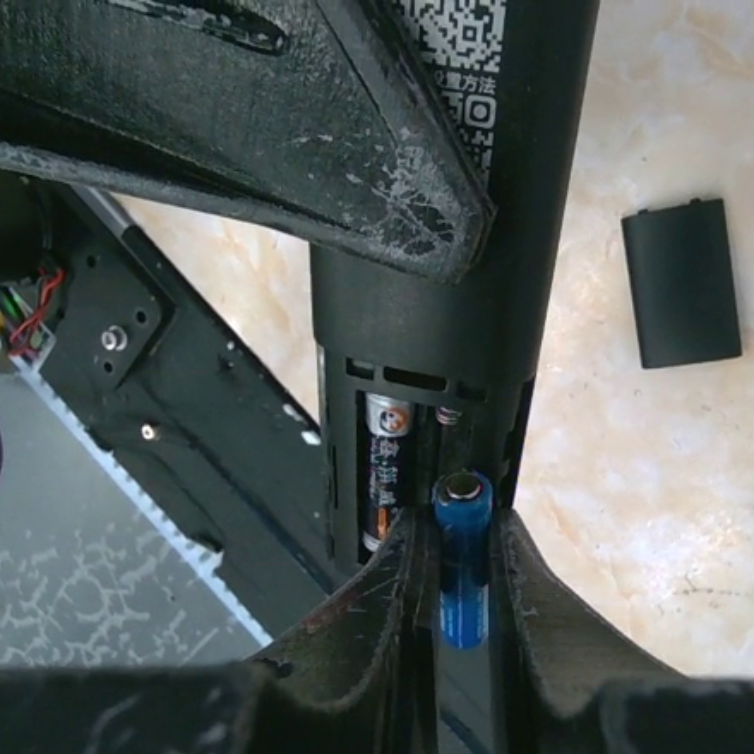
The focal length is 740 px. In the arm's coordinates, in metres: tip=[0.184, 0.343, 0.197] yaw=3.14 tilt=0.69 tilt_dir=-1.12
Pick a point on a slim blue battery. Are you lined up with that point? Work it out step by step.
Slim blue battery: pixel (461, 593)
Going straight down, the gripper lands at: (616, 362)
Error right in the picture ≈ 0.006 m, ignoring height (the point only appears left of the landing spot because of the viewpoint)
Error up in the picture ≈ -0.007 m
Picture right, in the arm's axes = (cos(yaw), sin(yaw)) = (cos(3.14), sin(3.14)) = (-1.000, 0.002)
Picture up, in the arm's axes = (-sin(yaw), cos(yaw)) = (-0.002, -1.000)
Move = error right × picture right + error up × picture up = 0.006 × (-1.000, 0.002) + (-0.007) × (-0.002, -1.000) = (-0.006, 0.007) m
Target = tip + move = (0.184, 0.343) + (-0.006, 0.007) = (0.178, 0.350) m
Length of the move = √((-0.006)² + 0.007²) = 0.009 m
Lined up (within 0.02 m)? 0.009 < 0.02, so yes
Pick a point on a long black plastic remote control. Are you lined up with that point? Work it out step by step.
Long black plastic remote control: pixel (434, 317)
Going straight down, the gripper lands at: (616, 362)
Error right in the picture ≈ 0.004 m
Error up in the picture ≈ 0.043 m
Picture right, in the arm's axes = (cos(yaw), sin(yaw)) = (cos(3.14), sin(3.14)) = (-1.000, 0.002)
Picture up, in the arm's axes = (-sin(yaw), cos(yaw)) = (-0.002, -1.000)
Move = error right × picture right + error up × picture up = 0.004 × (-1.000, 0.002) + 0.043 × (-0.002, -1.000) = (-0.004, -0.043) m
Target = tip + move = (0.184, 0.343) + (-0.004, -0.043) = (0.180, 0.300) m
Length of the move = √((-0.004)² + (-0.043)²) = 0.043 m
Lined up (within 0.02 m)? 0.043 ≥ 0.02, so no
